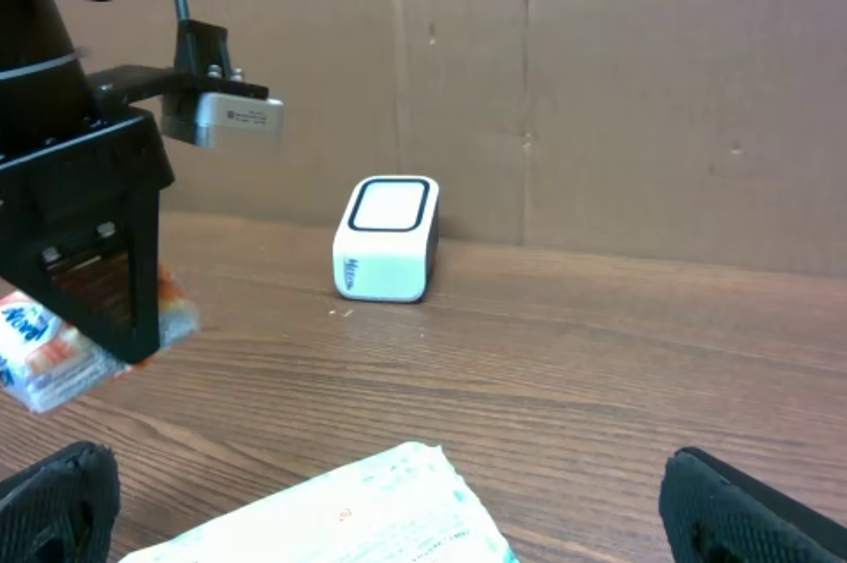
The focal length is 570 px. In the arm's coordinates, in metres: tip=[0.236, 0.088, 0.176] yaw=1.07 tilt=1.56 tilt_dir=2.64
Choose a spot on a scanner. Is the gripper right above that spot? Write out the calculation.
Scanner: at (391, 236)
Spot straight below the gripper: below the picture
Offset right in the picture ≈ -0.013 m
Offset up in the picture ≈ 0.419 m
Picture right, in the arm's axes = (cos(yaw), sin(yaw)) = (cos(1.07), sin(1.07)) = (0.480, 0.877)
Picture up, in the arm's axes = (-sin(yaw), cos(yaw)) = (-0.877, 0.480)
Move = offset right × picture right + offset up × picture up = -0.013 × (0.480, 0.877) + 0.419 × (-0.877, 0.480) = (-0.374, 0.190) m
Target = tip + move = (0.236, 0.088) + (-0.374, 0.190) = (-0.138, 0.278) m
Length of the move = √((-0.374)² + 0.190²) = 0.419 m
Lined up (within 0.02 m)? 0.419 ≥ 0.02, so no
